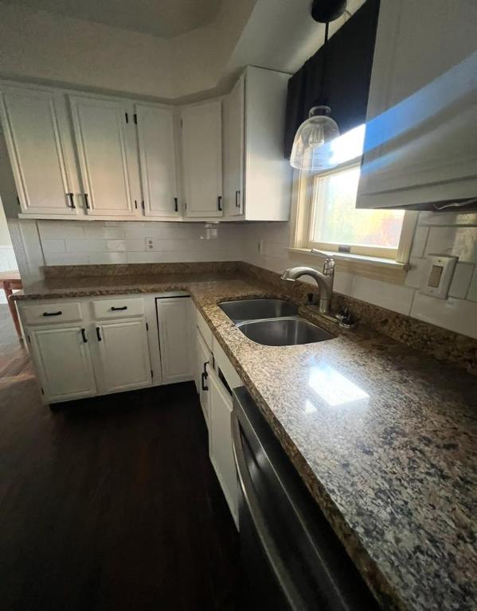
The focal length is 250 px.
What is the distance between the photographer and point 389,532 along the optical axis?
0.33 metres

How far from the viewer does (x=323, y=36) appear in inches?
43.8

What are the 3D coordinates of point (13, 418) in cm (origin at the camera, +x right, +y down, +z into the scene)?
(-160, 80, 175)

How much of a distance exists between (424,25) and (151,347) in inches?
78.8

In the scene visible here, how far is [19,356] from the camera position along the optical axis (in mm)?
2570

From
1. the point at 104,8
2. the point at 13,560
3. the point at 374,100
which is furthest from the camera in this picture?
the point at 104,8

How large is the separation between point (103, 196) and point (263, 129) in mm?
1222

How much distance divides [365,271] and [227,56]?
1355 mm

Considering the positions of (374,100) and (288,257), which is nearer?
(374,100)

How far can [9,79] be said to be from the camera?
5.02 ft

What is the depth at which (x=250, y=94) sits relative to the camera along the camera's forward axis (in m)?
1.38

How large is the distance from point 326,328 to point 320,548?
0.81m

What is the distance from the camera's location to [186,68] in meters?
1.64

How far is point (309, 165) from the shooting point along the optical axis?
0.98 m

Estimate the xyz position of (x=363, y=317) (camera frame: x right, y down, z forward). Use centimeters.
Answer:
(54, 5, 107)

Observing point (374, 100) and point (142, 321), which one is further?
point (142, 321)

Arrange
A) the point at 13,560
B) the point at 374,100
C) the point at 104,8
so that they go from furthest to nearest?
1. the point at 104,8
2. the point at 13,560
3. the point at 374,100

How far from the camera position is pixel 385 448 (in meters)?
0.46

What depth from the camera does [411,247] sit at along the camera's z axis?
34.4 inches

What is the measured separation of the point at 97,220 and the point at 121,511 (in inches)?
75.8

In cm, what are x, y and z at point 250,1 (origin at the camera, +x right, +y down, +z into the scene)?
(5, -125, 101)

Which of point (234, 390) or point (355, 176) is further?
point (355, 176)

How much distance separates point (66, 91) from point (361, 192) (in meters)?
2.05
